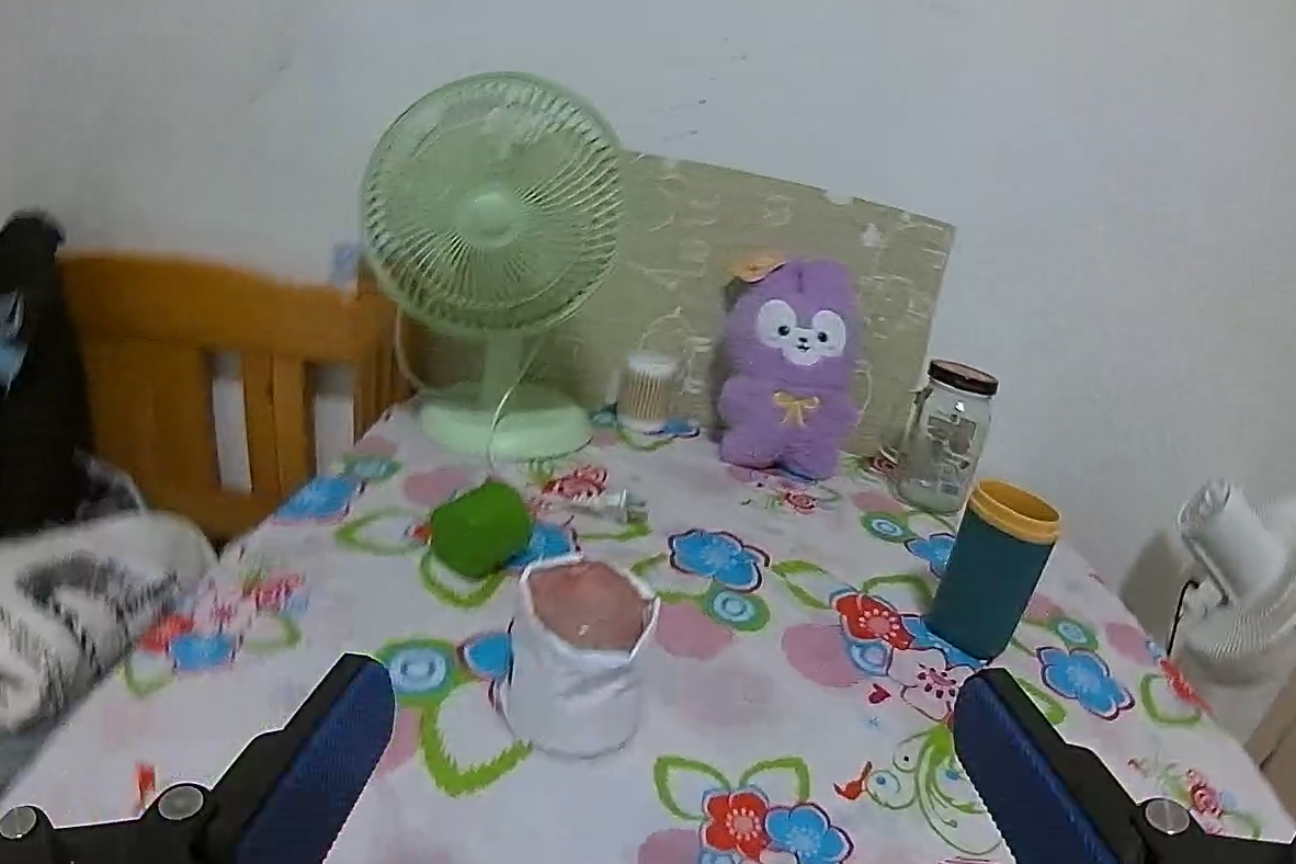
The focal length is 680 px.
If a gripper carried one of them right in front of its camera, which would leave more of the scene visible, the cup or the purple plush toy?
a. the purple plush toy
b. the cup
b. the cup
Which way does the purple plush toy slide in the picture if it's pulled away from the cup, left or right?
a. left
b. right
a. left
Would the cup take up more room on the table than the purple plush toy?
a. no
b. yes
a. no
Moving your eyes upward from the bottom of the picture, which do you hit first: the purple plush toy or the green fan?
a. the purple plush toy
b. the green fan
a. the purple plush toy
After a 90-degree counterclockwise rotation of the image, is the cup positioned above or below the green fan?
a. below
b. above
b. above
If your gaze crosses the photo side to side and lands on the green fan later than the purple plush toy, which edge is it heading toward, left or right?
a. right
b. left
b. left
